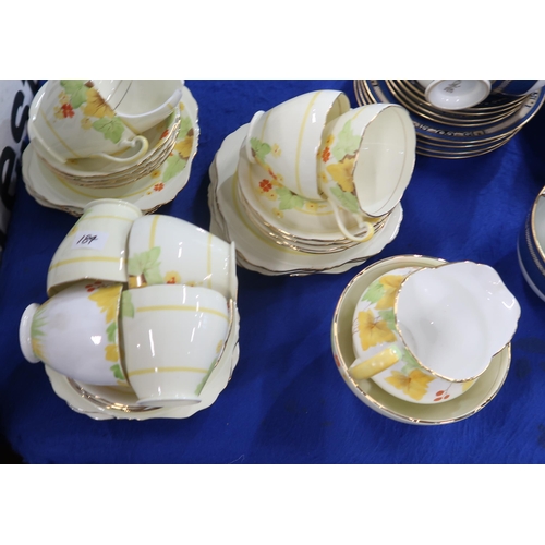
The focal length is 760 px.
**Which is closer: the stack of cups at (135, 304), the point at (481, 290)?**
The stack of cups at (135, 304).

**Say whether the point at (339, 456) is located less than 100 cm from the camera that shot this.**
yep

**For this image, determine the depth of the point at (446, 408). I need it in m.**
I'd say 0.713 m.

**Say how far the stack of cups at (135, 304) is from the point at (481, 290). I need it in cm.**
Best guess: 33.0 cm.

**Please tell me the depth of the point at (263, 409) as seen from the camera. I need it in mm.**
Its depth is about 787 mm.

